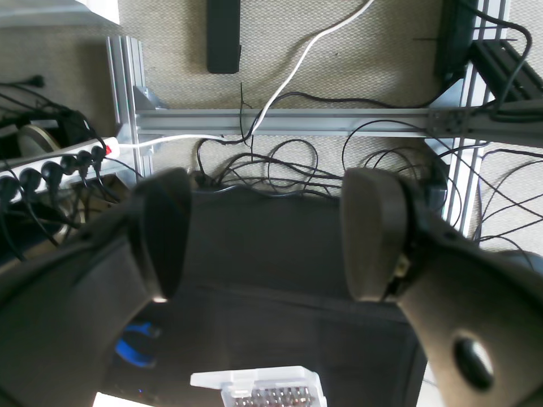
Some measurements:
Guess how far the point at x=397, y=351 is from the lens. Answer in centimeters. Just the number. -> 33.9
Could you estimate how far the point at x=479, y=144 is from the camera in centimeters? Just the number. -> 65.7
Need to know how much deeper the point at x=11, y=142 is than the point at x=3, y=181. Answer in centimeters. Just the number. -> 42.3
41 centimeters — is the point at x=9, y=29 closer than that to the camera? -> no
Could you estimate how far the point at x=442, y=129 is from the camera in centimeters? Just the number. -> 65.0
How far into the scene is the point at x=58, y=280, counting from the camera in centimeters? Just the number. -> 6.5
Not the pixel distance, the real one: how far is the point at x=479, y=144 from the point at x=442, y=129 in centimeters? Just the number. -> 9.0
